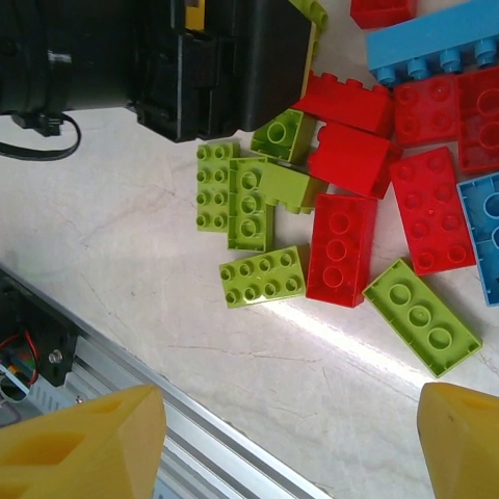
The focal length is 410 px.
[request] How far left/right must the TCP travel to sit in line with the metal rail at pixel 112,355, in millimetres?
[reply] 160 millimetres to the left or so.
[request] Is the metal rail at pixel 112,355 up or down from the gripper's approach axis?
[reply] Shift down.
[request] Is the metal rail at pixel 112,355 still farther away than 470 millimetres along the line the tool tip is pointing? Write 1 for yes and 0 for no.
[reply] 0
